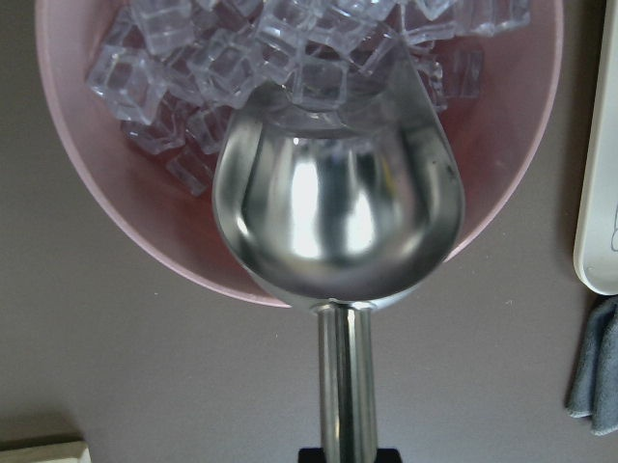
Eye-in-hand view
Q1. Find a scoop and give the pixel.
A1. <338, 204>

Q2. What's the depth of the point at <369, 142> in this frame (inches)? Reply in plain English.
A2. Around 5.8 inches.

Q3. Tell me the distance between the camera and the point at <339, 233>. Answer in inches. Reply in plain English.
A3. 5.6 inches or so.

Q4. Does the camera see the pink bowl at <106, 183> from a shorter distance than the point at <10, 138>?
A4. Yes

